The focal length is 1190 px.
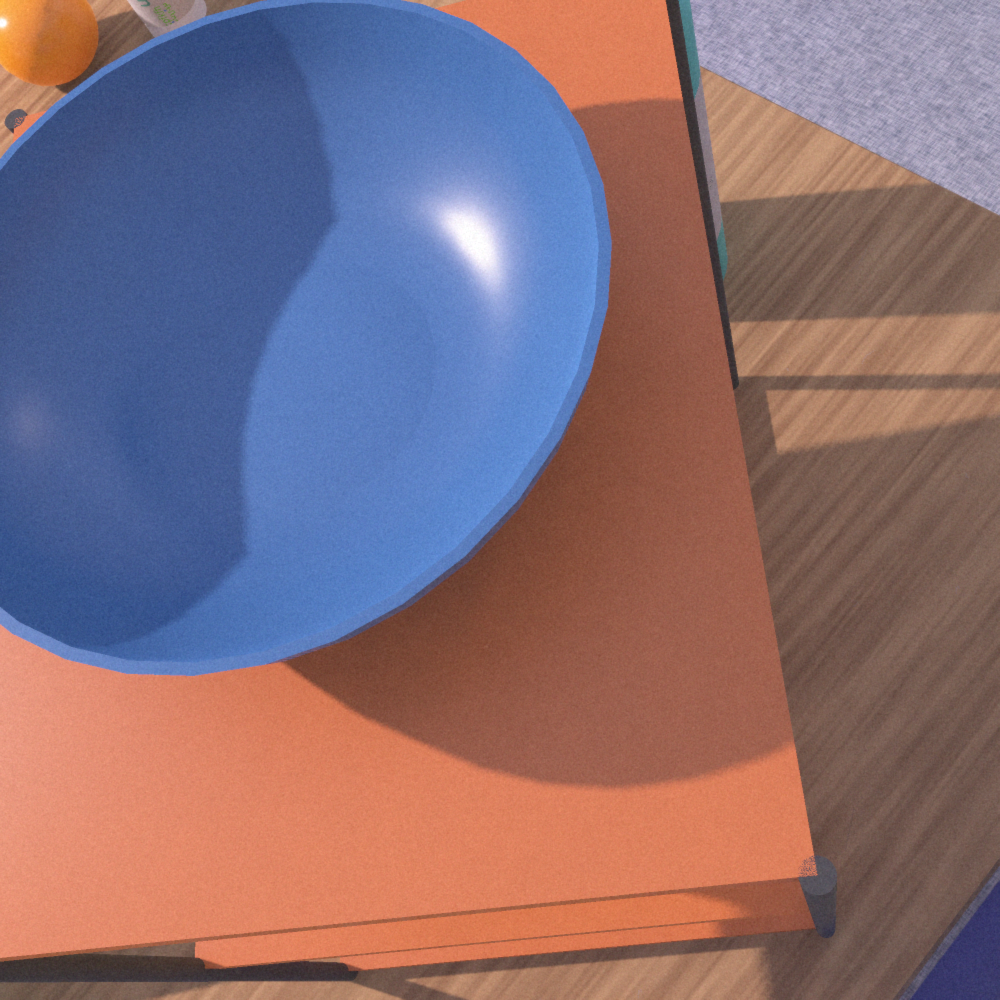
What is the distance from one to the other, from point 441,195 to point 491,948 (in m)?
0.357

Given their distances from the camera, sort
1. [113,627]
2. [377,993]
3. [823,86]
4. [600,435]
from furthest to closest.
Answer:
[823,86], [377,993], [600,435], [113,627]

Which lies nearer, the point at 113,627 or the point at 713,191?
the point at 113,627

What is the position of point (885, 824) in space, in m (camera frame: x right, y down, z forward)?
(0.172, 0.145, 0.531)

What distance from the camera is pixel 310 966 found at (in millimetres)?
516

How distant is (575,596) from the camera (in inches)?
11.60

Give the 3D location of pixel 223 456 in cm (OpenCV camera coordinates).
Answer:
(-7.7, -1.2, 33.1)

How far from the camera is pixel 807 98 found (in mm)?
1789

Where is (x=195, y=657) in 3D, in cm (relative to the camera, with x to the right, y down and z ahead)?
(-6.9, 3.6, 27.1)

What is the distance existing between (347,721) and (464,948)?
290 millimetres

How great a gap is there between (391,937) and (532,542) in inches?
7.37

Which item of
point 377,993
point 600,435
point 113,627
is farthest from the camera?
point 377,993

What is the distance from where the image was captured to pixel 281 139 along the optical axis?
0.348 meters

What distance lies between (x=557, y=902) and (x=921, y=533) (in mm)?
365

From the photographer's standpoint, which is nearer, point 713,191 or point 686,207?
point 686,207

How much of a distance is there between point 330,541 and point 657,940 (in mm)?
304

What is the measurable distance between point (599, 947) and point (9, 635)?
1.029 feet

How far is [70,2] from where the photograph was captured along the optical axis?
0.795 meters

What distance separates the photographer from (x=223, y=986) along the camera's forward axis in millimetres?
580

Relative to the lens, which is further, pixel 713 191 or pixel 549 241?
pixel 713 191

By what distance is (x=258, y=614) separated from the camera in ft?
0.966

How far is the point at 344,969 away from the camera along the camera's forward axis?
21.69 inches

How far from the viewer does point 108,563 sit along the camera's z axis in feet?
1.022
